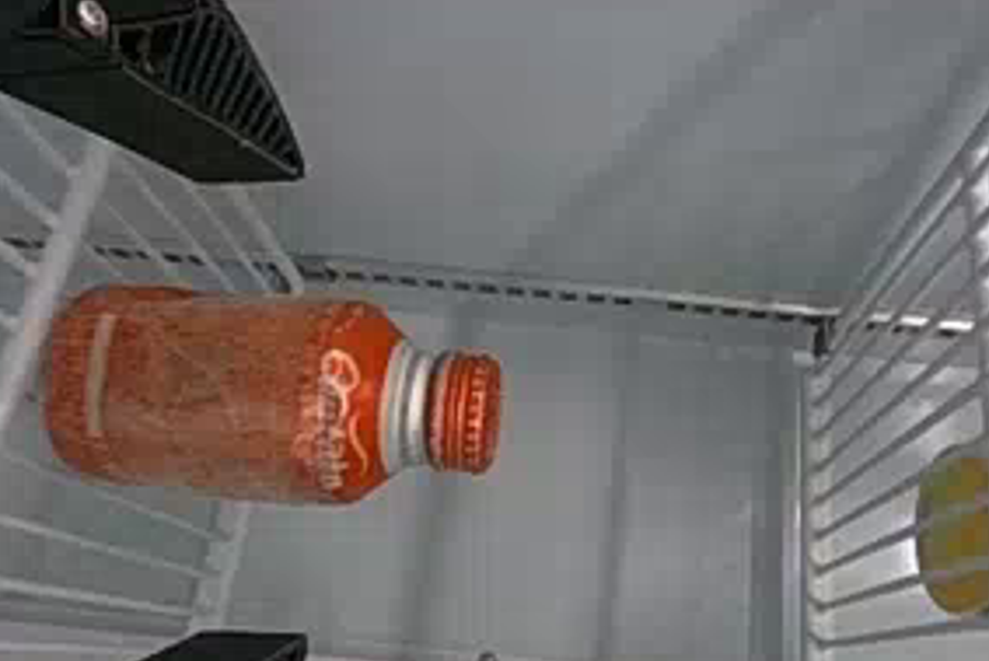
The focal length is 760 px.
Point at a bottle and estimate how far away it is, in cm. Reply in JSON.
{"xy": [239, 396], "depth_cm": 21.2}
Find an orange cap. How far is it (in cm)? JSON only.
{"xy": [470, 375], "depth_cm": 22.8}
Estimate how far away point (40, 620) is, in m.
0.349
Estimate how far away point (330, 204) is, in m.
0.343
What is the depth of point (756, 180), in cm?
29.6
